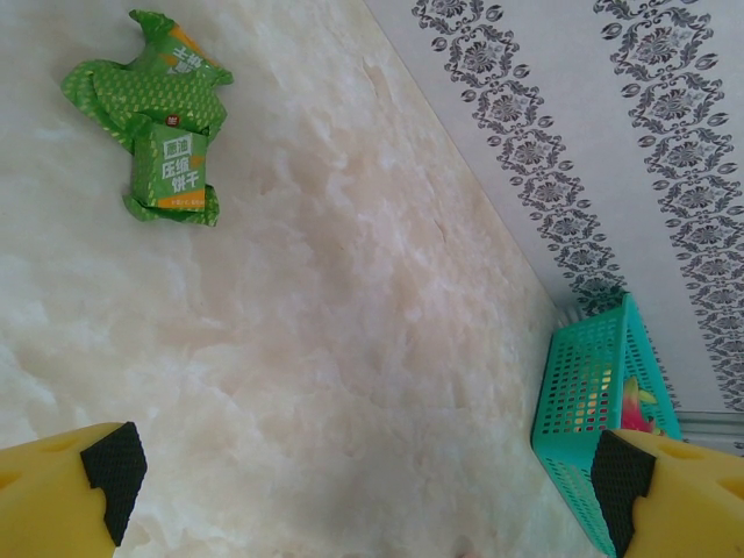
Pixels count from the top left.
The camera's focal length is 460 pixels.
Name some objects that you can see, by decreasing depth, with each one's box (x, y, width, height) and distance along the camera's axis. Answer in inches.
teal plastic basket: [531, 294, 150, 263], 22.2 in
green snack packet: [127, 9, 107, 77], 9.4 in
green snack packet: [124, 123, 95, 103], 9.1 in
green snack packet: [62, 60, 165, 92], 8.6 in

